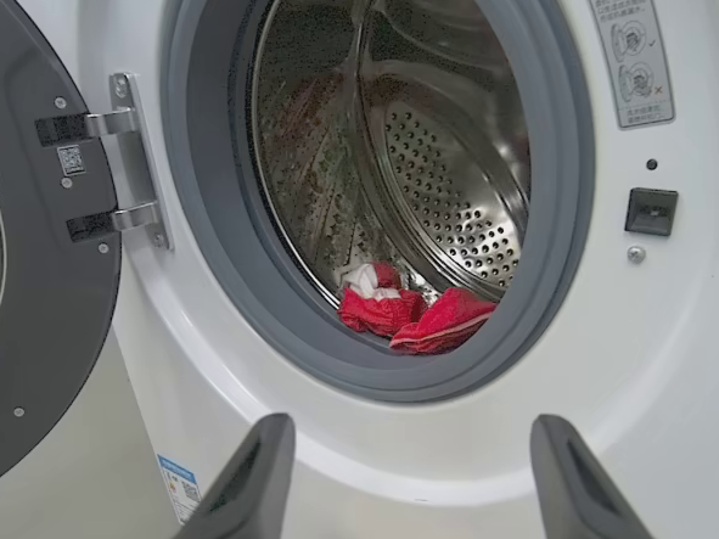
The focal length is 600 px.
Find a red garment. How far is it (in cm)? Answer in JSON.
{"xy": [456, 315], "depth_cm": 46.5}
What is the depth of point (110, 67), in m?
0.46
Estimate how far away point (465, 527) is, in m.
0.43
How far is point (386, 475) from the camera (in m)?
0.48
